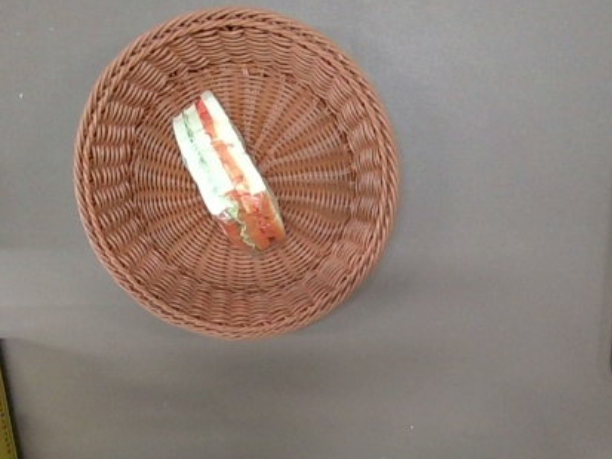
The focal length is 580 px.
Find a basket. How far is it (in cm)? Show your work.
Position in the image: (306, 110)
Opposite edges: (236, 9), (236, 338)
Size in pixels = 338 - 9 = 329 px
True size ≈ 29.0 cm
Depth = focal length × true size / size in pixels = 580 × 29.0 / 329 = 51.1 cm
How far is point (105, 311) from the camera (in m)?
0.614
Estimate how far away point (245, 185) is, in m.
0.454
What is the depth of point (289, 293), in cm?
57.9
